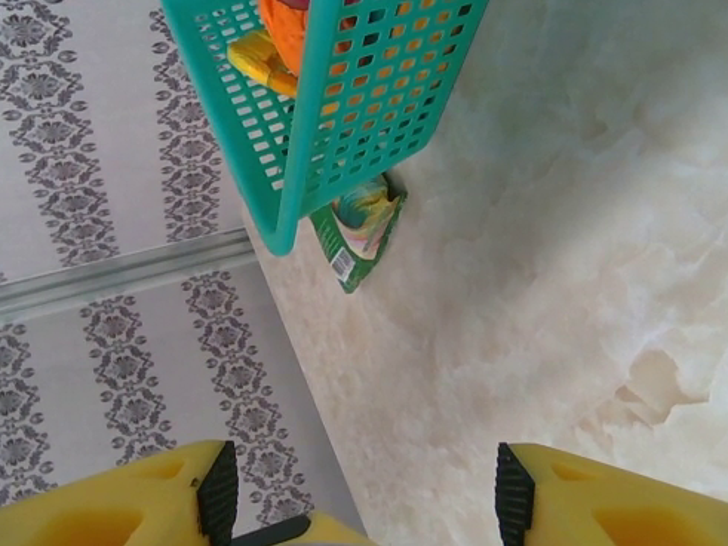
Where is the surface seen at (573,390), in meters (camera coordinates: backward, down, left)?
(-0.288, 0.058, -0.103)

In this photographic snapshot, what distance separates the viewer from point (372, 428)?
56.8 centimetres

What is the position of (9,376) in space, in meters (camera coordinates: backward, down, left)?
(-0.715, 0.126, 0.433)

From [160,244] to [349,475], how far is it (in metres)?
0.396

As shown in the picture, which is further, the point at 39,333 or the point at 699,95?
the point at 39,333

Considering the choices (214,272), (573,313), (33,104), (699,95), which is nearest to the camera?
(699,95)

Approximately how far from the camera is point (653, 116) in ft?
0.681

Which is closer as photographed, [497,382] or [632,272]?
[632,272]

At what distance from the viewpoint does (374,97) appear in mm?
261

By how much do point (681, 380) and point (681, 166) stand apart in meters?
0.085

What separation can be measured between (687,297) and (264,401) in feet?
2.083

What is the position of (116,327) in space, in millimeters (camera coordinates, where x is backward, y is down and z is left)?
(-774, 71, 327)

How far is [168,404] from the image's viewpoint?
2.450 ft

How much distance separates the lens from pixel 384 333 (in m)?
0.480

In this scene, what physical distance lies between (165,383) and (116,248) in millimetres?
189

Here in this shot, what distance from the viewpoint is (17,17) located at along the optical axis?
1.435ft

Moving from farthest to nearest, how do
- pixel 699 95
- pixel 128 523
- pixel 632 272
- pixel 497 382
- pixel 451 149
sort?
1. pixel 497 382
2. pixel 451 149
3. pixel 632 272
4. pixel 699 95
5. pixel 128 523

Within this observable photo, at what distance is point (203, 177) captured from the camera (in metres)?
0.709

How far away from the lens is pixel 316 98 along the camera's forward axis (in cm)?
21.7

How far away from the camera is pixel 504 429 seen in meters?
0.354

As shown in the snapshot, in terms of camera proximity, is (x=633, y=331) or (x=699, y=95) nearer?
(x=699, y=95)

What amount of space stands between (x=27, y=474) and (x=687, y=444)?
0.696m

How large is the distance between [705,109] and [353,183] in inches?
6.72
